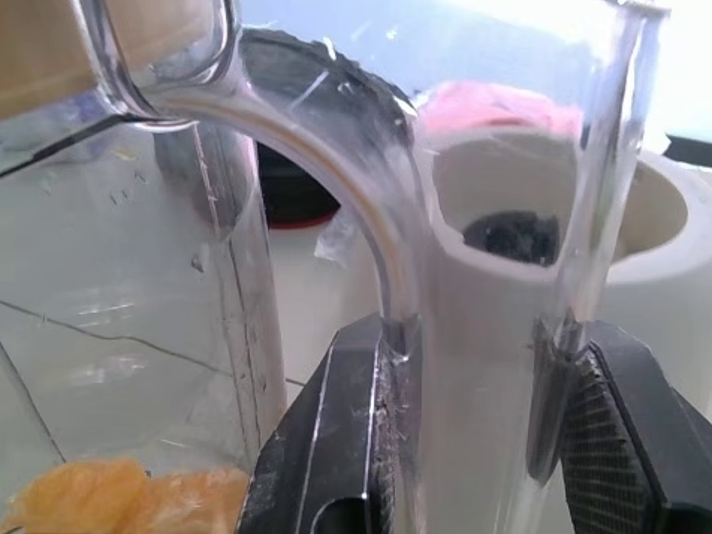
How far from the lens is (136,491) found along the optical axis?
4.72 inches

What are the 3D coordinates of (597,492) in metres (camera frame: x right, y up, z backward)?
(0.029, -0.027, -0.068)

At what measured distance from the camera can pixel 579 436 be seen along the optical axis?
0.074 metres

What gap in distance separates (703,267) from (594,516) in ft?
0.299

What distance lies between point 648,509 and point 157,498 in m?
0.095

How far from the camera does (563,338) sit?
76 millimetres

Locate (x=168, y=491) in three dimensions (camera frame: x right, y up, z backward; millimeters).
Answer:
(-38, -46, -119)

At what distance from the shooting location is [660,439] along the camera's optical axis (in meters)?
0.062

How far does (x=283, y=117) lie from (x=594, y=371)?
0.160 feet

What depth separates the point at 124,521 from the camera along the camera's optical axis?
115 mm

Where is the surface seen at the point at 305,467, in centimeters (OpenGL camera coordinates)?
(-0.5, -2.1, -6.2)

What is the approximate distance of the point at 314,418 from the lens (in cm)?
6.7

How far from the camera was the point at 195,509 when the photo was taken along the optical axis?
116mm

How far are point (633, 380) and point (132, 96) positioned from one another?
6.7cm

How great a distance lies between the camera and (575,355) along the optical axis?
0.250 ft

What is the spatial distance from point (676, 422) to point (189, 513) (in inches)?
3.61

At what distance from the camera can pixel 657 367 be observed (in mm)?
73

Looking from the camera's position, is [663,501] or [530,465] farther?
[530,465]

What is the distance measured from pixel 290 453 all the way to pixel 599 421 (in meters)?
0.036

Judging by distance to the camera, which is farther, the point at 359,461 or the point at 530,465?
the point at 530,465
